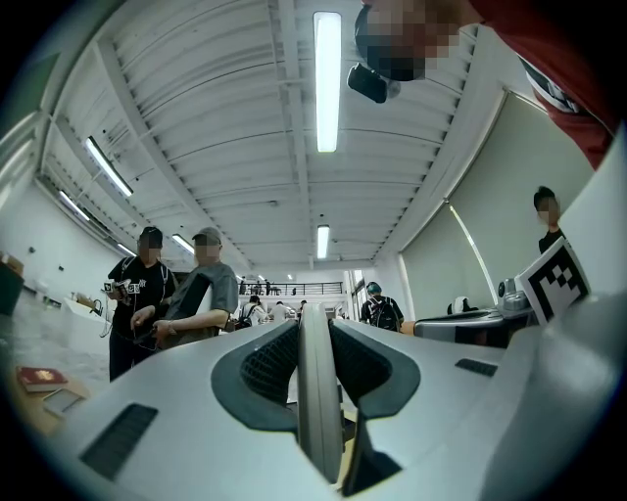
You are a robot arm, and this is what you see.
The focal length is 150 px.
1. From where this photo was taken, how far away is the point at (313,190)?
Close to 227.0 centimeters.
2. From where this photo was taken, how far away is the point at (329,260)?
Close to 445.9 centimeters.
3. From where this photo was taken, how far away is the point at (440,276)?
Close to 223.8 centimeters.
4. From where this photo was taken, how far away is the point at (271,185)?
Close to 213.1 centimeters.
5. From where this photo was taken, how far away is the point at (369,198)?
Close to 243.3 centimeters.
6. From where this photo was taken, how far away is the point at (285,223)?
Close to 295.6 centimeters.
